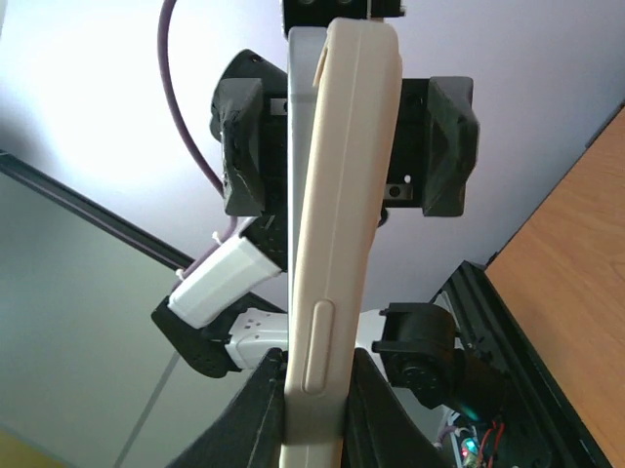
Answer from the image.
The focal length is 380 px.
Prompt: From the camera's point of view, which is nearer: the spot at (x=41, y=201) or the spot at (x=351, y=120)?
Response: spot at (x=351, y=120)

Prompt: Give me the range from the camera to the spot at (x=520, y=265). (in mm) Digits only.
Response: 525

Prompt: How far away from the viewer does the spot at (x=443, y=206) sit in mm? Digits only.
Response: 168

